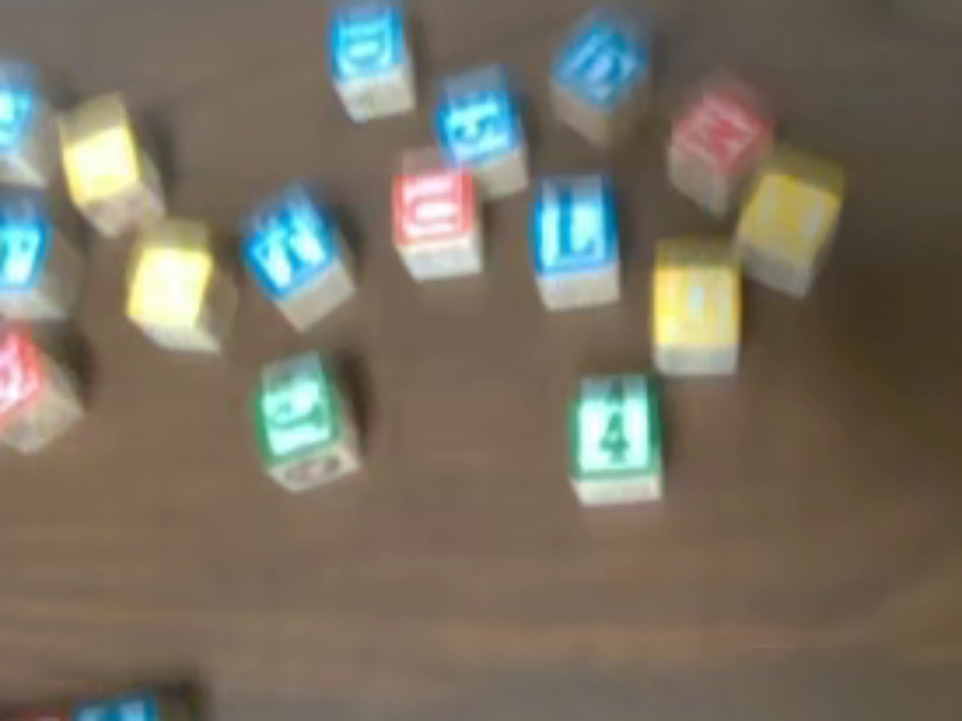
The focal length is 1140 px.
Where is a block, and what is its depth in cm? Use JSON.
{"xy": [292, 243], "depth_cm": 44.7}
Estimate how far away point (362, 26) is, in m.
0.492
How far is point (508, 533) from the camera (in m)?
0.418
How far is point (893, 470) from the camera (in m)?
0.408
